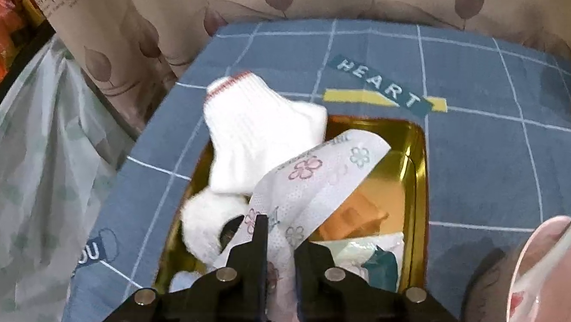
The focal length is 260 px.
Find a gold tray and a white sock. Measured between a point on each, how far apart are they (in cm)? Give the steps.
Gold tray: at (397, 185), depth ~ 20.4 cm
White sock: at (258, 129), depth ~ 18.8 cm
Offset across the image ~ 12.3 cm
Depth offset = 20.4 - 18.8 = 1.6 cm
Distance = sqrt(offset across the image**2 + depth offset**2) = sqrt(12.3**2 + 1.6**2) = 12.4 cm
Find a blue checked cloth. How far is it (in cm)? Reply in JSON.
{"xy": [497, 102], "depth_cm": 21.7}
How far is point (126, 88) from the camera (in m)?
0.51
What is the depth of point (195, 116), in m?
0.31
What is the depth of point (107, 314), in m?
0.19
